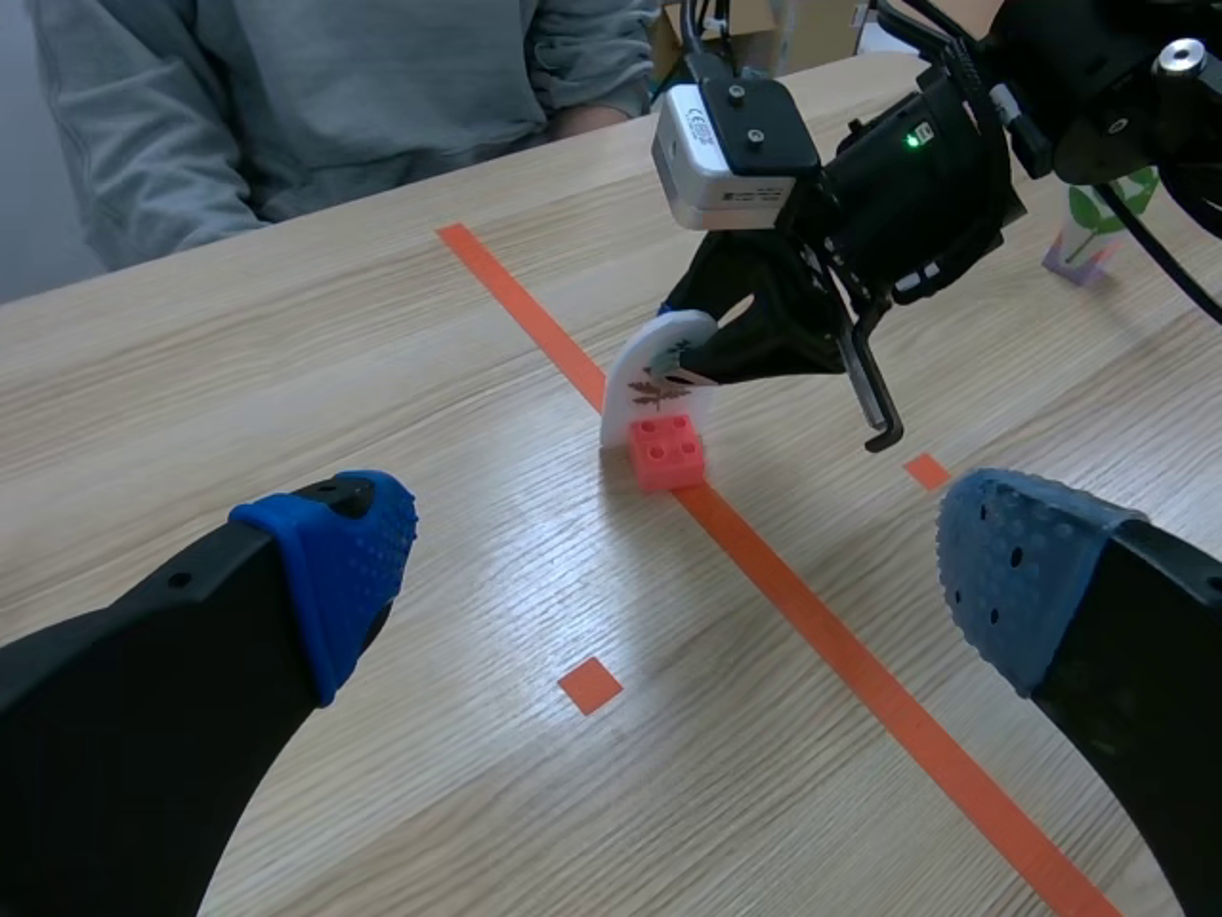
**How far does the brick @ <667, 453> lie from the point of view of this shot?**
The depth is 377 millimeters.

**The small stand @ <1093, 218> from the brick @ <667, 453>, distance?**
I'd say 340 millimeters.

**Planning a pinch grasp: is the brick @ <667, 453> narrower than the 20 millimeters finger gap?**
no

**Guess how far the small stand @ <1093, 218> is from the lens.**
Around 482 millimeters.

